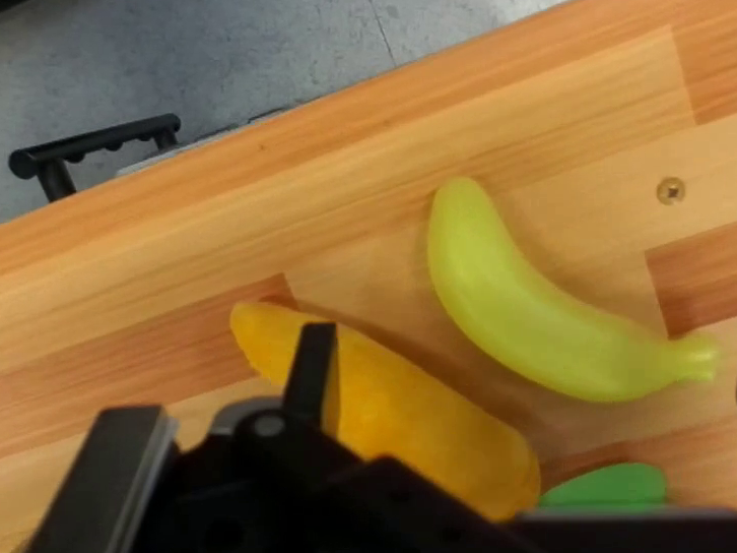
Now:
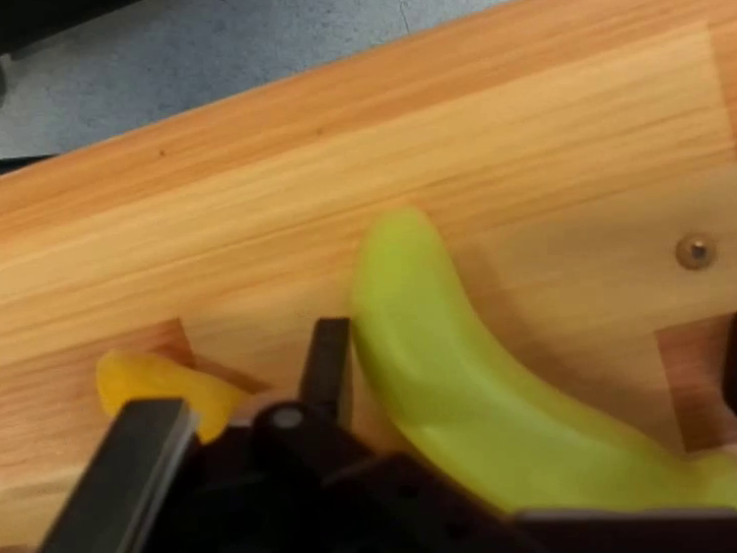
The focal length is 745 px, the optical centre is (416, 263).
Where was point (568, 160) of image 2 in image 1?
[577, 131]
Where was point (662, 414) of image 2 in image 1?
[652, 309]
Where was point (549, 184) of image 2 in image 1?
[563, 150]
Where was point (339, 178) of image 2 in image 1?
[404, 157]
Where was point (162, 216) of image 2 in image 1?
[266, 195]
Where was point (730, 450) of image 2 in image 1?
[702, 331]
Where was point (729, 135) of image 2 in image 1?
[690, 107]
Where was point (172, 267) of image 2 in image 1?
[276, 235]
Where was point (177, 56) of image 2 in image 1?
[138, 22]
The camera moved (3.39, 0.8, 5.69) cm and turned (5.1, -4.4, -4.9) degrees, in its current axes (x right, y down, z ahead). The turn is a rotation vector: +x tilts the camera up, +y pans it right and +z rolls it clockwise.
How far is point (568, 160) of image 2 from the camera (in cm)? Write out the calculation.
Same point in image 1: (577, 131)
Lens distortion: small
With the camera's turn undone = (577, 131) rotated by (-5.1, 4.4, 4.9) degrees = (644, 213)
Disparity in x = 644 − 568 = 76 px
Pixels from centre = 644 − 416 = 228 px
Depth = (focal length × move right − pixels from centre × move ahead) ÷ disparity = (745 × 3.39 − 228 × 5.69) ÷ 76 = (2525.55 − 1297.32) ÷ 76 = 1228.23 ÷ 76 = 16.2 cm
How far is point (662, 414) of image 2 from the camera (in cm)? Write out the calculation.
Same point in image 1: (652, 309)
Lens distortion: small
With the camera's turn undone = (652, 309) rotated by (-5.1, 4.4, 4.9) degrees = (712, 402)
Disparity in x = 712 − 662 = 50 px
Pixels from centre = 712 − 416 = 296 px
Depth = (focal length × move right − pixels from centre × move ahead) ÷ disparity = (745 × 3.39 − 296 × 5.69) ÷ 50 = (2525.55 − 1684.24) ÷ 50 = 841.31 ÷ 50 = 16.8 cm
